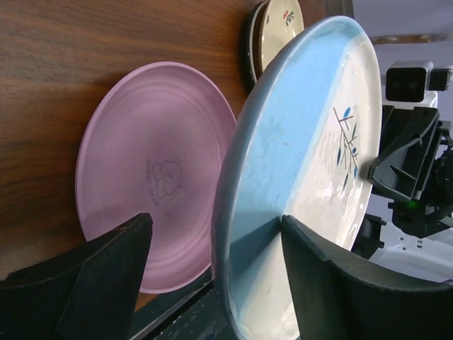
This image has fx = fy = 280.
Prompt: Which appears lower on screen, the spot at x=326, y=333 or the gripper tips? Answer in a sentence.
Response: The spot at x=326, y=333 is lower in the 2D image.

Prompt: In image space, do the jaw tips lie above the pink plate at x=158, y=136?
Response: No.

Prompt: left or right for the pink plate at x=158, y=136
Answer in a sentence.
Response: The lateral correction needed for the pink plate at x=158, y=136 is to the left.

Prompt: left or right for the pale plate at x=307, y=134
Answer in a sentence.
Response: The lateral correction needed for the pale plate at x=307, y=134 is to the right.

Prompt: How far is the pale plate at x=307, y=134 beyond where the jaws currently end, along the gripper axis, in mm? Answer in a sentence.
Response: For the fingertips to be even with the pale plate at x=307, y=134, the arm must advance 35 millimeters.

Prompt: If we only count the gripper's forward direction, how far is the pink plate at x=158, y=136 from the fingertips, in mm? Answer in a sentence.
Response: The along-axis distance from the fingertips to the pink plate at x=158, y=136 works out to 110 millimeters.

